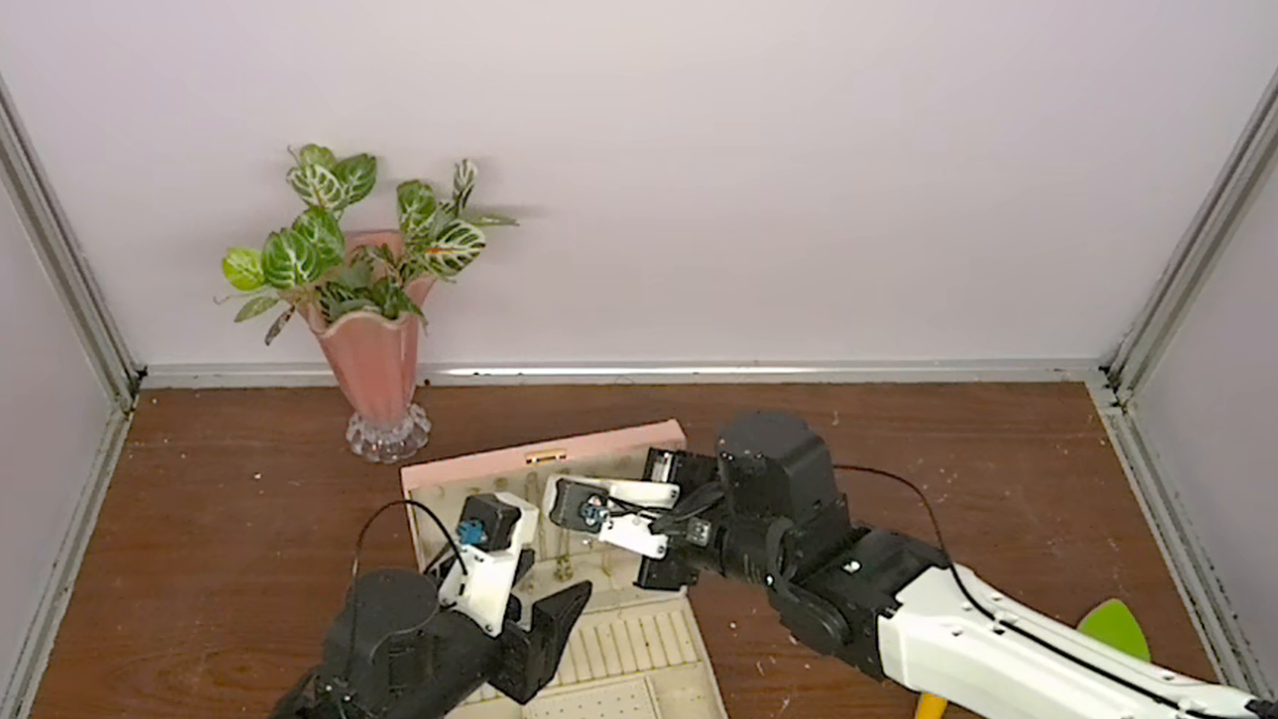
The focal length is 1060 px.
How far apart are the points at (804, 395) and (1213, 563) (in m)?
0.462
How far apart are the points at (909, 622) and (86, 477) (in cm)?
97.9
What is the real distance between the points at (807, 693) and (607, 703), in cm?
20.6
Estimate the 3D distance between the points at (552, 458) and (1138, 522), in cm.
66.9
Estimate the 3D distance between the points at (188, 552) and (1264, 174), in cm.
113.0
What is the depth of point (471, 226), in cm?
96.3
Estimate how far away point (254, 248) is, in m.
0.914
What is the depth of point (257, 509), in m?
1.128
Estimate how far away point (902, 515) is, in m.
1.109
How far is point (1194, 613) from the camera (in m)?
1.050
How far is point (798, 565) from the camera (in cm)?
64.4
